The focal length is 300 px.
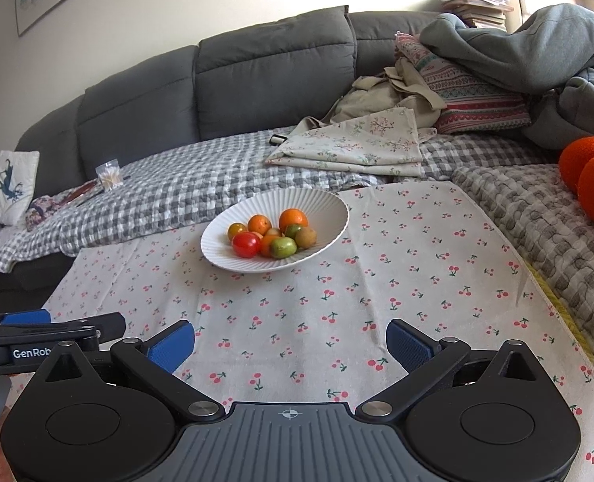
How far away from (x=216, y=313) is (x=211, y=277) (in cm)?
7.2

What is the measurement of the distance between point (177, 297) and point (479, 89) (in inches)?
29.04

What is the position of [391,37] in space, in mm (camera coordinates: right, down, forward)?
(344, -737, 849)

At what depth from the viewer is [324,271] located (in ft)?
1.241

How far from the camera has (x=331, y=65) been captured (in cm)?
86.2

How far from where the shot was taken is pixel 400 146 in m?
0.555

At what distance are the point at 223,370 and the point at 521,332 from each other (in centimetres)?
30.2

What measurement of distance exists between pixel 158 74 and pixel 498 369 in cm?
127.1

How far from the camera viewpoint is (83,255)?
55.0 cm

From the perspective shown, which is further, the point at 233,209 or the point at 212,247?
the point at 233,209

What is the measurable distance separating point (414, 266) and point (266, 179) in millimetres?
330

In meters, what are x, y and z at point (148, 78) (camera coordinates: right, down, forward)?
(-0.584, -0.653, 0.945)

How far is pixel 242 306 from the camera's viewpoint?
1.149ft

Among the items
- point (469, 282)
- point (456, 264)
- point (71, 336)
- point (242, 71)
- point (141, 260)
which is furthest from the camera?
point (242, 71)

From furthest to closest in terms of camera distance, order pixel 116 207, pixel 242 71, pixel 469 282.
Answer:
pixel 242 71 → pixel 116 207 → pixel 469 282

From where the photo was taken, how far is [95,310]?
39.0cm

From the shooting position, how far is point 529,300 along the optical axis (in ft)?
0.790

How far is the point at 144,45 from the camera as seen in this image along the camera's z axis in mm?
1009

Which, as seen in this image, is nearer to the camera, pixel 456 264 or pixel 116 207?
pixel 456 264

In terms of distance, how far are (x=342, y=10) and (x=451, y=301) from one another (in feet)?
3.664

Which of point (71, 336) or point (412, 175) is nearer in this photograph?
point (71, 336)

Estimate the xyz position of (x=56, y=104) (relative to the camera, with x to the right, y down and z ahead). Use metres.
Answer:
(-1.275, -0.749, 1.061)

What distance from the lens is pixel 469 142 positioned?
542 millimetres
